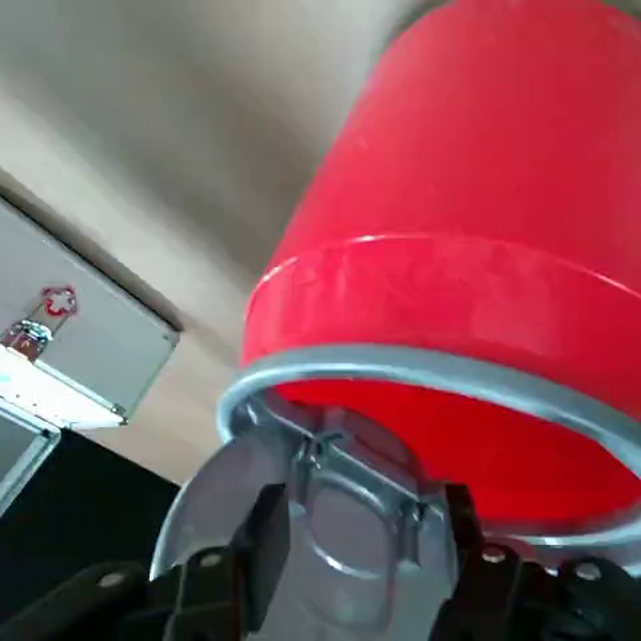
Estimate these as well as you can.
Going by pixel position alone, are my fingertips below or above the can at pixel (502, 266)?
below
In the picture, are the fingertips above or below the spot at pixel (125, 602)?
above
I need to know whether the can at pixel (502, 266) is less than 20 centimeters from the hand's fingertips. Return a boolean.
true
